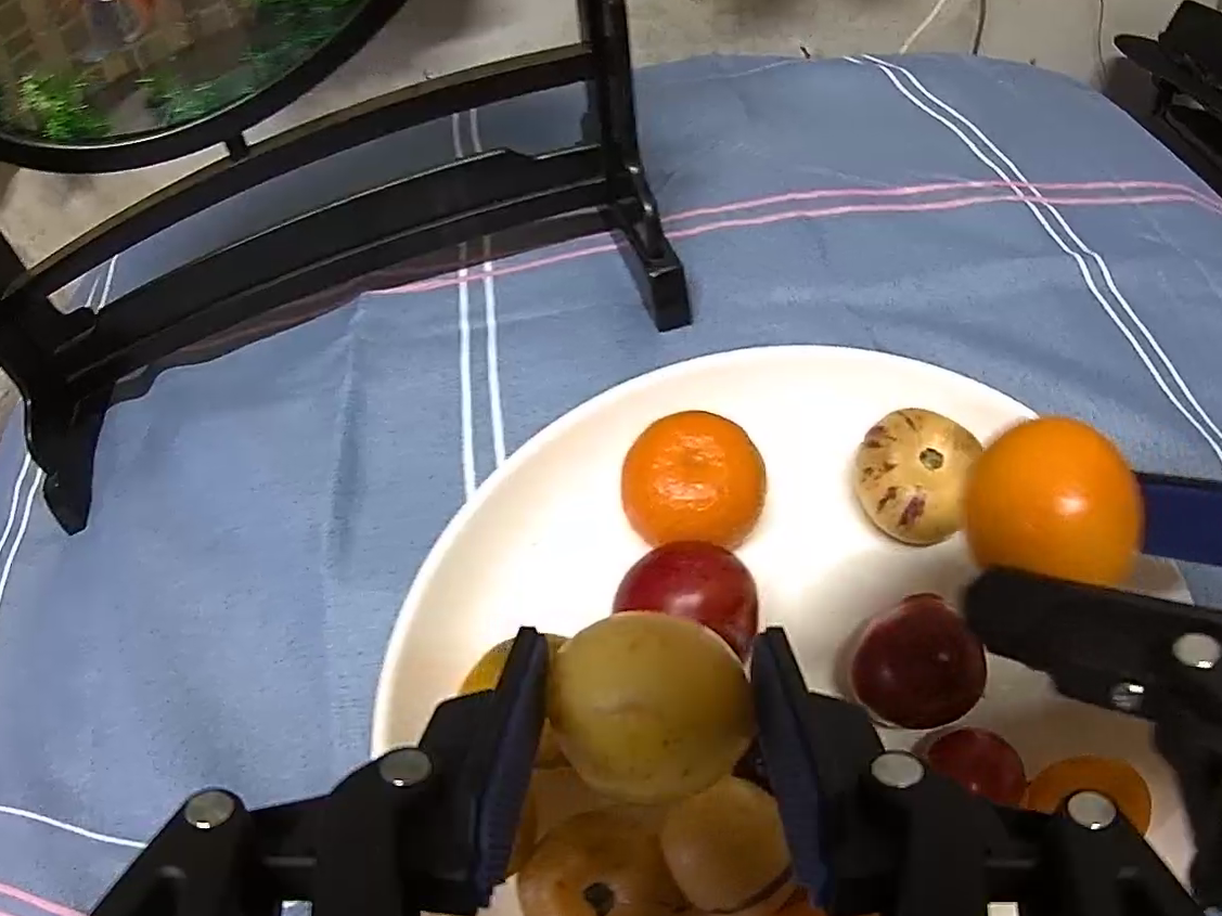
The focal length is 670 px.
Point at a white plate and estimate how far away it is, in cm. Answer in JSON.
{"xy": [472, 566], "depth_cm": 20.0}
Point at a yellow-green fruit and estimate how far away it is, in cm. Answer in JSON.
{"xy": [644, 723], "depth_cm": 9.7}
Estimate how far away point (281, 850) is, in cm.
6.5
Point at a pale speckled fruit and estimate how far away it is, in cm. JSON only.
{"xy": [905, 473], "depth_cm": 19.8}
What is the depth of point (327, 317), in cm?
31.6
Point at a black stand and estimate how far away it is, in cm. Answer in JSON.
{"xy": [341, 218], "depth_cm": 28.1}
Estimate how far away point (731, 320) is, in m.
0.293
